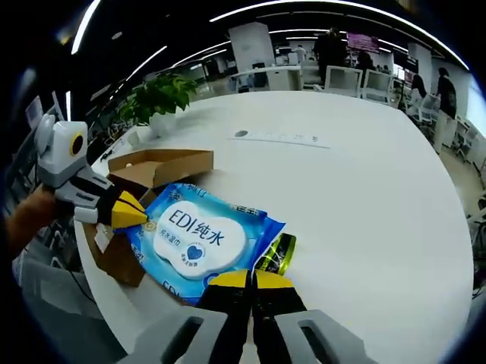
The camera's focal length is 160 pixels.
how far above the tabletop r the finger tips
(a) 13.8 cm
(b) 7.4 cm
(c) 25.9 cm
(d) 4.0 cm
(b) 7.4 cm
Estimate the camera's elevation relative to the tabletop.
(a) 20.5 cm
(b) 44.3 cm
(a) 20.5 cm
